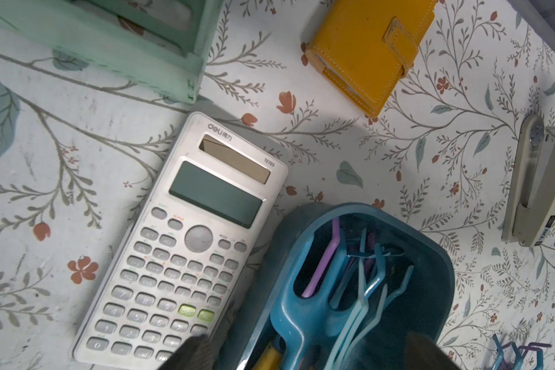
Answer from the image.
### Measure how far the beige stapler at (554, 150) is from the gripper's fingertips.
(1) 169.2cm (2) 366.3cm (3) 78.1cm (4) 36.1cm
(4)

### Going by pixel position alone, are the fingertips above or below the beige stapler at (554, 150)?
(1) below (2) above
(1)

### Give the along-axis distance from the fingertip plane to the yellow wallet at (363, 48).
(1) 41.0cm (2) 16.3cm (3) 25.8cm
(2)

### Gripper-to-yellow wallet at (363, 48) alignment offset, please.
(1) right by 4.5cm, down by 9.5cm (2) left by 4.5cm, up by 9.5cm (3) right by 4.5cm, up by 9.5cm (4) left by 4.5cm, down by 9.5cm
(3)

